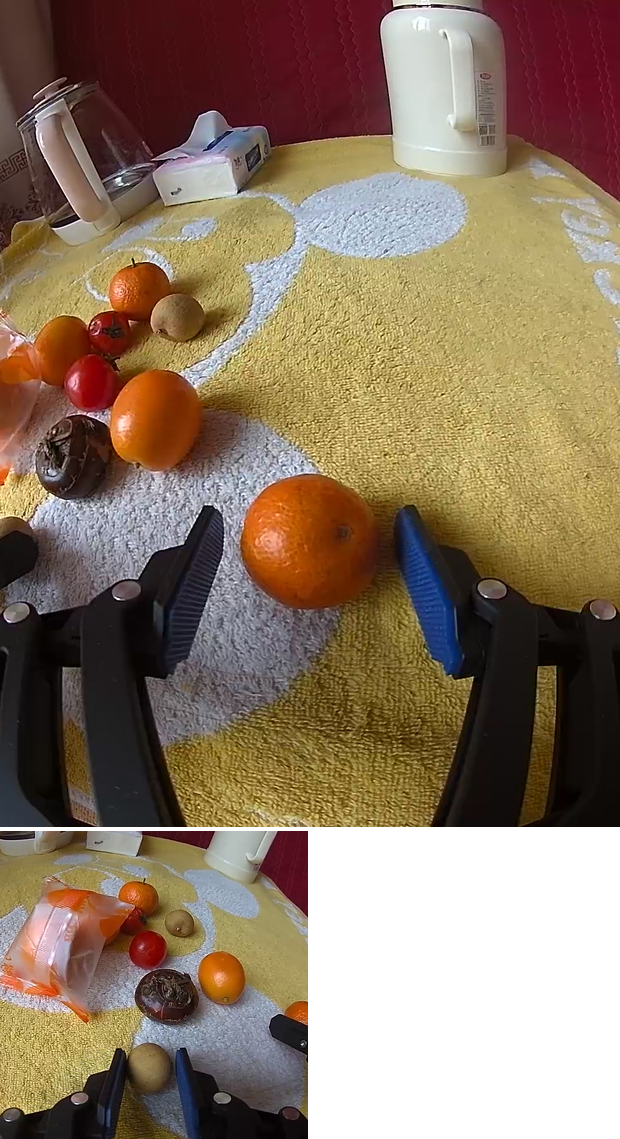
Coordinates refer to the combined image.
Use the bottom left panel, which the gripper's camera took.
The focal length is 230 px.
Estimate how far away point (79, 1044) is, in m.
0.131
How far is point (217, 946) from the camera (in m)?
0.227
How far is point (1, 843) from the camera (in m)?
0.262
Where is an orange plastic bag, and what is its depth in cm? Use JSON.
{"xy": [63, 941], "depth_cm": 11.8}
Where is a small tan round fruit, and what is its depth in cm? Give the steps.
Pixel: (150, 1073)
Opposite edges: (150, 1042), (150, 1094)
Size in the image = 1094 - 1042 = 52 px
Physical size ≈ 2.7 cm
Distance from the camera = focal length · physical size / size in the image = 230 · 2.7 / 52 = 11.9 cm
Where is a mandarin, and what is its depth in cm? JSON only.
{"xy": [139, 897], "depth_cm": 20.4}
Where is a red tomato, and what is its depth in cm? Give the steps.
Pixel: (148, 949)
Opposite edges: (141, 968), (154, 932)
Size in the image = √((154 - 141)² + (968 - 932)²) = 38 px
Physical size ≈ 3.0 cm
Distance from the camera = focal length · physical size / size in the image = 230 · 3.0 / 38 = 18.2 cm
